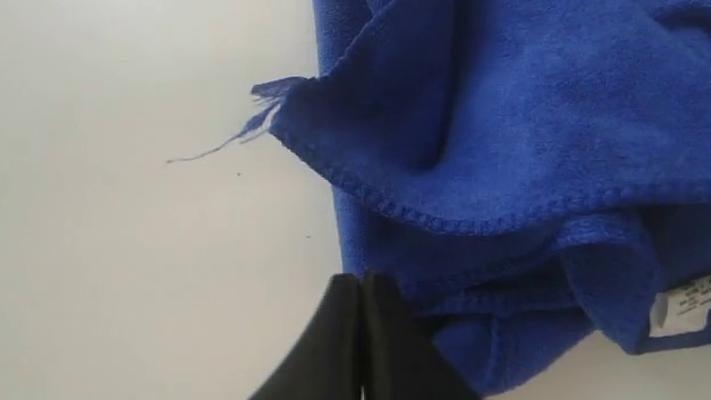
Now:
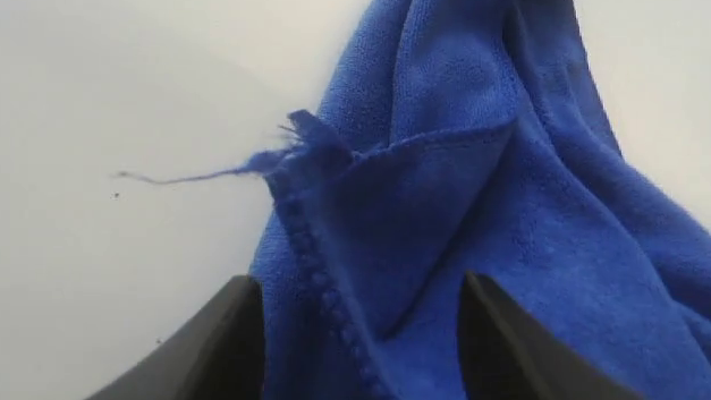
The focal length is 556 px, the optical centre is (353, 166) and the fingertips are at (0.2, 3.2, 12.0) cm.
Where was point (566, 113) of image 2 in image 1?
out of view
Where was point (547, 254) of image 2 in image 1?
[521, 38]
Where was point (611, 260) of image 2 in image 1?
[577, 7]
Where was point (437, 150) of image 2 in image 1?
[382, 29]
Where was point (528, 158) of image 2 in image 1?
out of view
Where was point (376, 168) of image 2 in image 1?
[344, 74]
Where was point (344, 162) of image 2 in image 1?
[316, 88]
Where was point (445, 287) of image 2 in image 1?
[464, 105]
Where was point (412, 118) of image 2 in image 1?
[380, 0]
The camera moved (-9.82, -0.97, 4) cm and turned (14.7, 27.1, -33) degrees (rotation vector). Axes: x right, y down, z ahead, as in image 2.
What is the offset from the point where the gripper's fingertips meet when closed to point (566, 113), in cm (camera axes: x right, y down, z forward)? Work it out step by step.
Same point in image 1: out of view, so can't triangulate
Depth ≈ 23.1 cm
Right of the camera = (x − centre x) × depth ÷ focal length = (566 − 353) × 23.1 ÷ 556 = 8.8 cm
Down from the camera = (y − centre y) × depth ÷ focal length = (113 − 166) × 23.1 ÷ 556 = -2.2 cm
Offset = (right, down, depth) − fingertips = (8.8, -2.2, 23.1) − (0.2, 3.2, 12.0) = (8.6, -5.4, 11.1) cm
Would the fingertips close on that exact spot? no
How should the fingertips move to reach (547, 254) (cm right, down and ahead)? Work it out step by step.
Same point in image 1: (521, 38)
Lens distortion: small
Without the rotation = (521, 38) rotated by (-14.7, -27.1, 33) degrees = (265, 213)
Disparity in x = 265 − 547 = -282 px
Pixels from centre = 265 − 353 = -88 px
Depth = (focal length × move right − pixels from centre × move ahead) ÷ disparity = (556 × (-9.82) − (-88) × 4) ÷ (-282) = (-5459.92 − (-352)) ÷ (-282) = -5107.92 ÷ (-282) = 18.1 cm
Right of the camera = (x − centre x) × depth ÷ focal length = (547 − 353) × 18.1 ÷ 556 = 6.3 cm
Down from the camera = (y − centre y) × depth ÷ focal length = (254 − 166) × 18.1 ÷ 556 = 2.9 cm
Offset = (right, down, depth) − fingertips = (6.3, 2.9, 18.1) − (0.2, 3.2, 12.0) = (6.1, -0.3, 6.1) cm
Would the fingertips close on that exact spot? no
